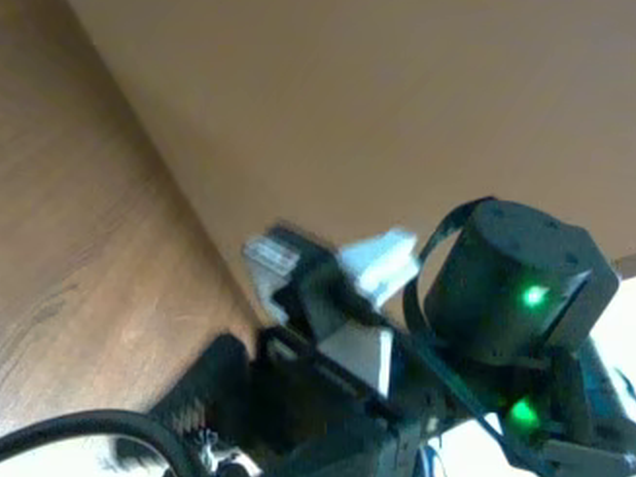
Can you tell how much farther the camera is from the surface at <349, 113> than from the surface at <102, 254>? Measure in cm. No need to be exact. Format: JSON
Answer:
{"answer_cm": 21}
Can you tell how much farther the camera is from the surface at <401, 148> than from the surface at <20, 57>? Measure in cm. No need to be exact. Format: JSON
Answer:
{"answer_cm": 23}
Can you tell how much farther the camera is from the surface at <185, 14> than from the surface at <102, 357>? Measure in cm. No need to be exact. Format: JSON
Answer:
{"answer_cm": 24}
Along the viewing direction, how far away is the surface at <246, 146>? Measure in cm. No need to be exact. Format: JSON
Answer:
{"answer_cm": 93}
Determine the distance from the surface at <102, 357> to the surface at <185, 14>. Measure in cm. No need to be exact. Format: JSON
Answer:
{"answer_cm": 49}
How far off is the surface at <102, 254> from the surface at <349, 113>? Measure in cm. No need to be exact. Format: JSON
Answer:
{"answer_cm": 40}
